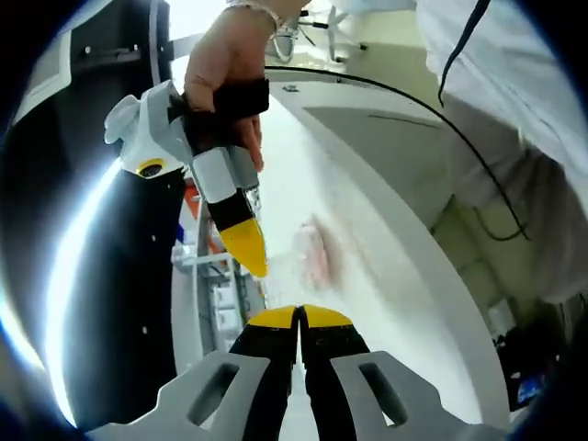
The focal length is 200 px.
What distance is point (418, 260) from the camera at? 93 mm
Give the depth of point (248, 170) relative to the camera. 144 mm
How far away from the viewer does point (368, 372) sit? 54 mm
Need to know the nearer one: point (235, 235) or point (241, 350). point (241, 350)
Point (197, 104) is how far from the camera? 103 mm
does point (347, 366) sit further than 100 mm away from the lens no
